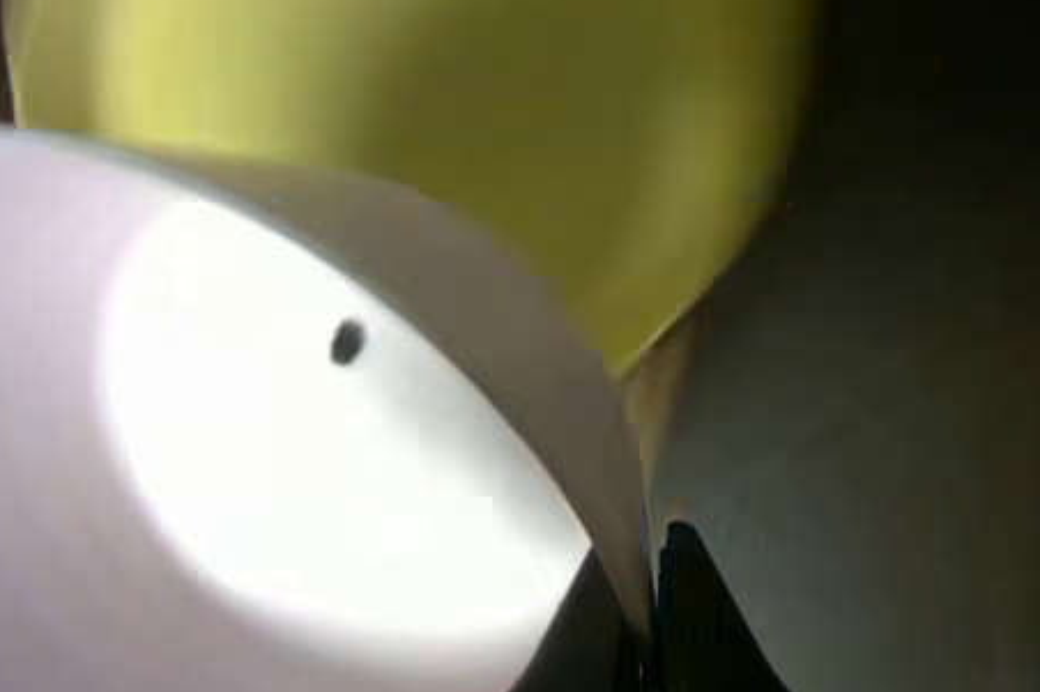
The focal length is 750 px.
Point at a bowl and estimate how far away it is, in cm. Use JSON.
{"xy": [249, 437], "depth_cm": 12.9}
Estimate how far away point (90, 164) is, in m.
0.11
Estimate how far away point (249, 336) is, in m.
0.12
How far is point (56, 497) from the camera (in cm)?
12.5
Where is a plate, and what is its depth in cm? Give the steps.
Position in the image: (413, 67)
Opposite edges: (120, 139), (785, 139)
Size in pixels = 785 - 120 = 665 px
Physical size ~ 19.3 cm
Distance from the camera = focal length * physical size / size in pixels = 750 * 19.3 / 665 = 21.8 cm
